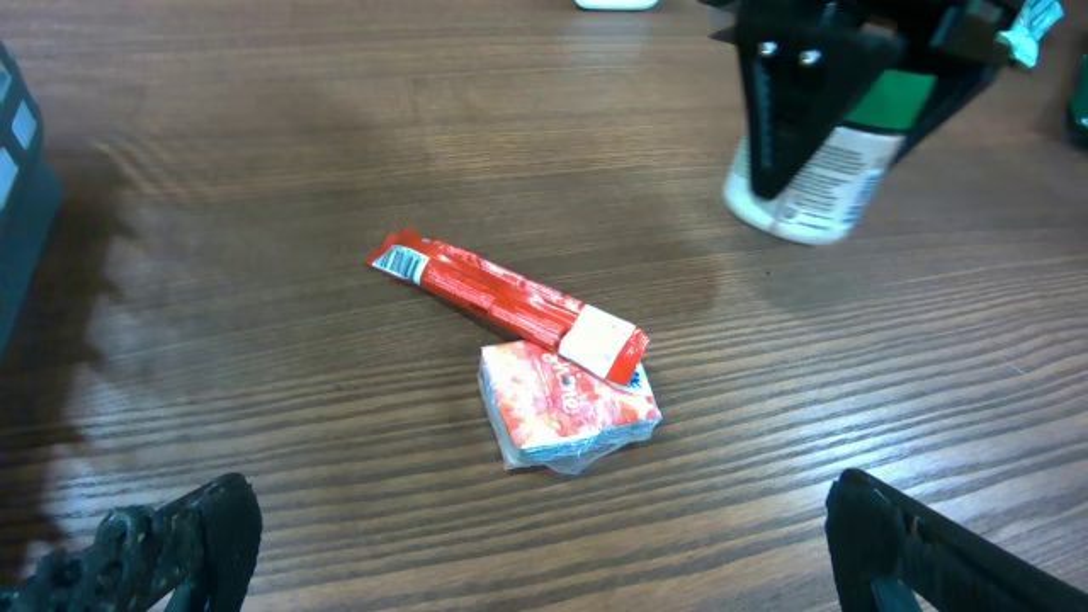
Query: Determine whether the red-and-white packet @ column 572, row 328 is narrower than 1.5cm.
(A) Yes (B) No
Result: B
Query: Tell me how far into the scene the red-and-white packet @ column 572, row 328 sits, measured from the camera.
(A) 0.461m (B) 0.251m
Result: B
